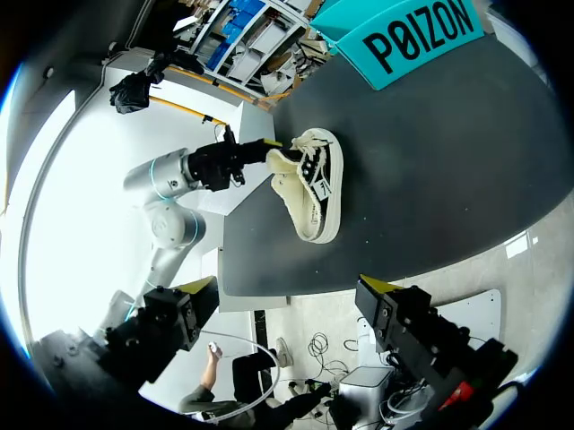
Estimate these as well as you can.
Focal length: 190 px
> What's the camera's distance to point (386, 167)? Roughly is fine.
about 30 centimetres
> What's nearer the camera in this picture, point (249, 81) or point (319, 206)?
point (319, 206)
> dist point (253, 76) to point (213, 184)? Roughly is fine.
about 266 centimetres
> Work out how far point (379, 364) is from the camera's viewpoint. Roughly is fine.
about 67 centimetres
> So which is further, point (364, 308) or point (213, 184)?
point (213, 184)
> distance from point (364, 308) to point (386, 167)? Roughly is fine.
about 27 centimetres
